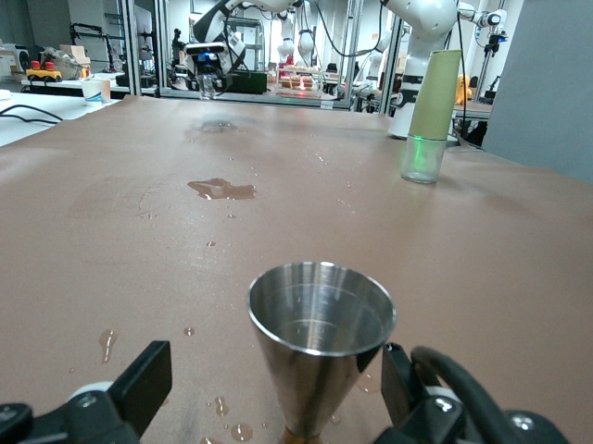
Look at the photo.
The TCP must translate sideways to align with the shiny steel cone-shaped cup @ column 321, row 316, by 2.0 cm to the right.
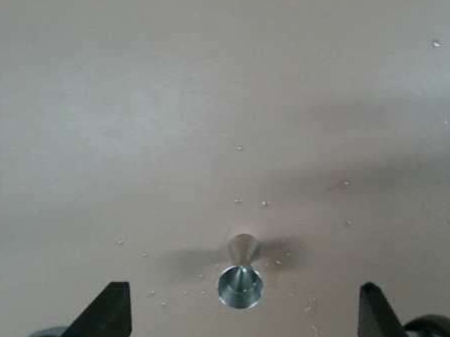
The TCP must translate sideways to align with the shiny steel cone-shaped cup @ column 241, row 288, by 2.1 cm to the left.
